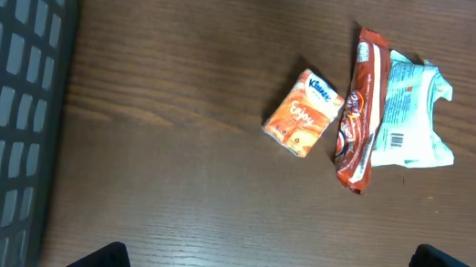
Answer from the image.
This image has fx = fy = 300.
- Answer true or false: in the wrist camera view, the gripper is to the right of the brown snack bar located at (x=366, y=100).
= false
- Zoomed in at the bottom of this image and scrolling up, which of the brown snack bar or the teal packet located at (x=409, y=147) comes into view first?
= the teal packet
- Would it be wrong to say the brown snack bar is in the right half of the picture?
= no
